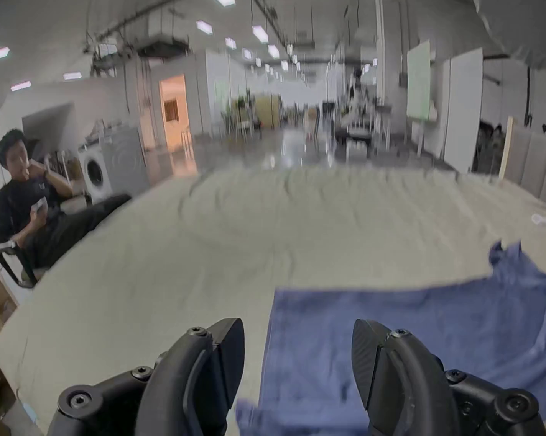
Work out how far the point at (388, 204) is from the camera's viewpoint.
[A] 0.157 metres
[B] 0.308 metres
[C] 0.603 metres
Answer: C
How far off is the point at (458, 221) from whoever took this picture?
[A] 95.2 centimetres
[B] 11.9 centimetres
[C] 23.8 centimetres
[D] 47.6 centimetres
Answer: D
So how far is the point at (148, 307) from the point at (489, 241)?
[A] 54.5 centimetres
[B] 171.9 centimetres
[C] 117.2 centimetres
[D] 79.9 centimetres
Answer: D
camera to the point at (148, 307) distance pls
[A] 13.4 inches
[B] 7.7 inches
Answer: A
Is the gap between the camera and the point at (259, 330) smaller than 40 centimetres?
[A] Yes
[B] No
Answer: A
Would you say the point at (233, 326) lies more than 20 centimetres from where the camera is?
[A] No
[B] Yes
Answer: A
